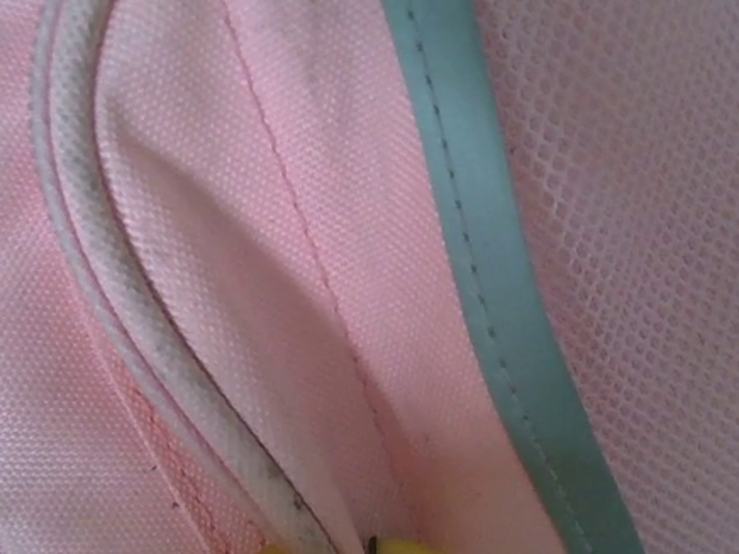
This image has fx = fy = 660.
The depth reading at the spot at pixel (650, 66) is 85 millimetres.
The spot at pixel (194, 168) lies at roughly 83 millimetres from the camera.
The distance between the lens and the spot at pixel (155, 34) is 81 millimetres.
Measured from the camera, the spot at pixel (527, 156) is 82 millimetres away.
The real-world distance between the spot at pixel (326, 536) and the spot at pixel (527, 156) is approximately 52 millimetres.
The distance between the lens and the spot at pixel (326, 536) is 77 millimetres.
